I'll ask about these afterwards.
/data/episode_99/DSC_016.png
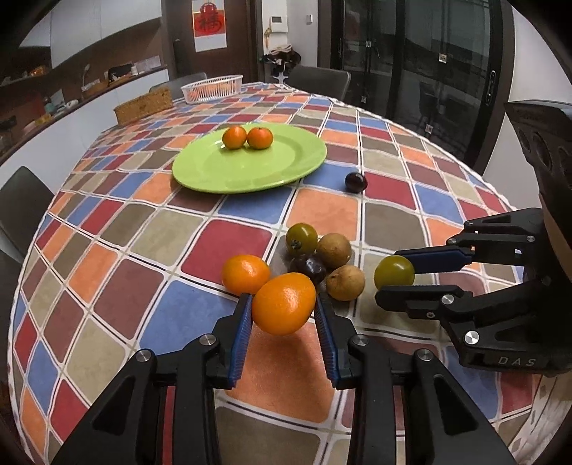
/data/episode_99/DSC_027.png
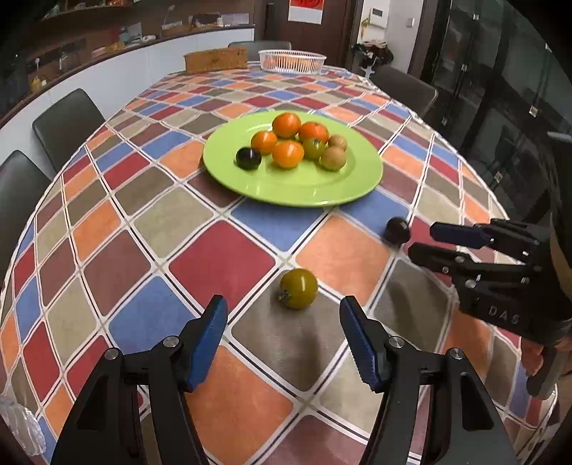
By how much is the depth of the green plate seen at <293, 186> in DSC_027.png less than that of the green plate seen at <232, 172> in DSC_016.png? 2.3 inches
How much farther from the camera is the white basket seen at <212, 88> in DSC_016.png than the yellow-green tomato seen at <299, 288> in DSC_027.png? 20.5 inches
